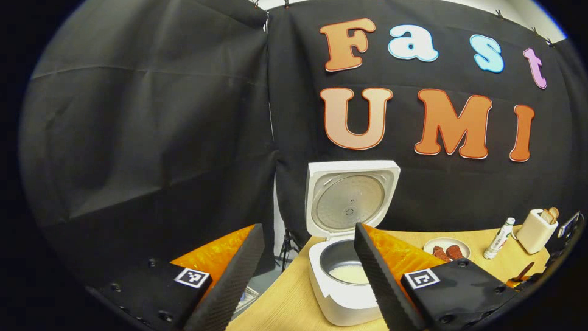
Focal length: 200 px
Q: Let me know the depth of the spot at pixel column 336, row 261. No need to be exact.
A: 51 cm.
Q: What is the distance between the rice cooker located at column 345, row 286 and the spot at pixel column 280, row 129, measured point to point? No need to be exact.
A: 85 cm.
